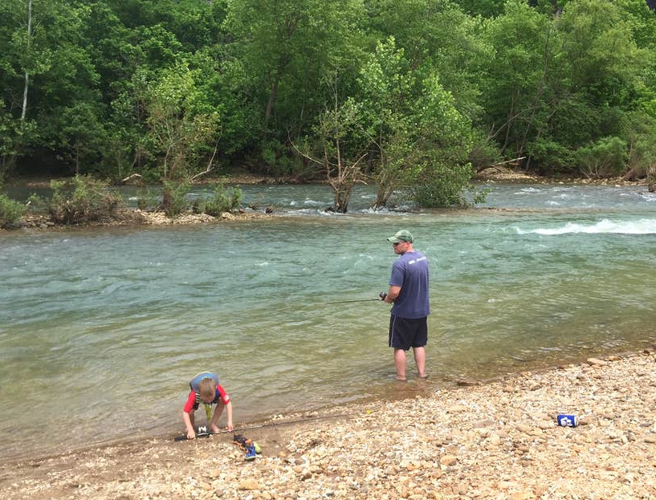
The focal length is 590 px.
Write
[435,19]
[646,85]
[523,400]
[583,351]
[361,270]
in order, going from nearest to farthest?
[523,400], [583,351], [361,270], [435,19], [646,85]

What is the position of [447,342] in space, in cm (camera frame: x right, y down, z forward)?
(203, 156, 1000)

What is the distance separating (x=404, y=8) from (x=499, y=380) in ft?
115

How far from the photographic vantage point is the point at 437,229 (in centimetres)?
2120

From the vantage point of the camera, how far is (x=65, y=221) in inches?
845

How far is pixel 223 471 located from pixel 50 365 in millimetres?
4733

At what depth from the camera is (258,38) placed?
37495 millimetres

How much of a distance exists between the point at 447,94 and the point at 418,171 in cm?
446

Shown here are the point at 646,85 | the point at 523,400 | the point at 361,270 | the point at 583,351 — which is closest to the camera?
the point at 523,400

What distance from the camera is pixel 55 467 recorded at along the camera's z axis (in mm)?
6173

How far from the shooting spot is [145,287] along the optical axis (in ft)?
45.2

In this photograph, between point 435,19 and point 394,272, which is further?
point 435,19

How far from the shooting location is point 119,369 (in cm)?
892

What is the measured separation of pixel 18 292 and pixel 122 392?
6715mm

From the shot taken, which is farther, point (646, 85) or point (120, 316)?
point (646, 85)

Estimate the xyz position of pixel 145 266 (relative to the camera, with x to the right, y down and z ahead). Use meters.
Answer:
(-4.75, 0.44, 15.81)

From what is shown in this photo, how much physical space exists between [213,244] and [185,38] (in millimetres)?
34003

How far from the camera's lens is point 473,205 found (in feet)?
89.7

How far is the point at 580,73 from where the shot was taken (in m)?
43.6

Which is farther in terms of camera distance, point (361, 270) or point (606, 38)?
point (606, 38)

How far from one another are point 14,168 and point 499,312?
3488 cm

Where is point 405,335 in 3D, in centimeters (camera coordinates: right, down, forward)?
(109, 119, 831)

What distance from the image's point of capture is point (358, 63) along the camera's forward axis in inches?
1480
